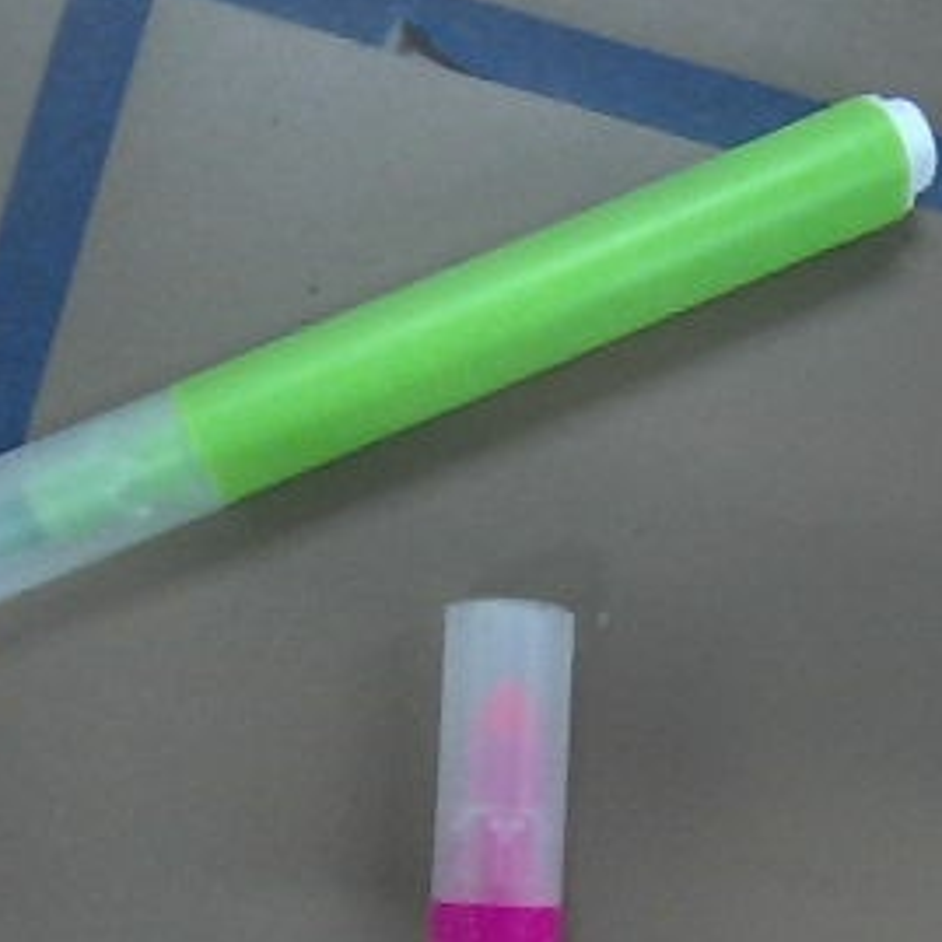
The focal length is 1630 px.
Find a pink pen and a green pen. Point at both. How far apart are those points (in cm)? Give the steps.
Pink pen: pixel (502, 782), depth ≈ 18.7 cm
Green pen: pixel (796, 190), depth ≈ 19.7 cm
Difference across the image ≈ 7.9 cm
Depth difference = 19.7 − 18.7 = 1.0 cm
Total distance = √(difference across the image² + depth difference²) = √(7.9² + 1.0²) = 8.0 cm
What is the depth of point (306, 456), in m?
0.192
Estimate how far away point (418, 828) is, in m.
0.197
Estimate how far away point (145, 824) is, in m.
0.193
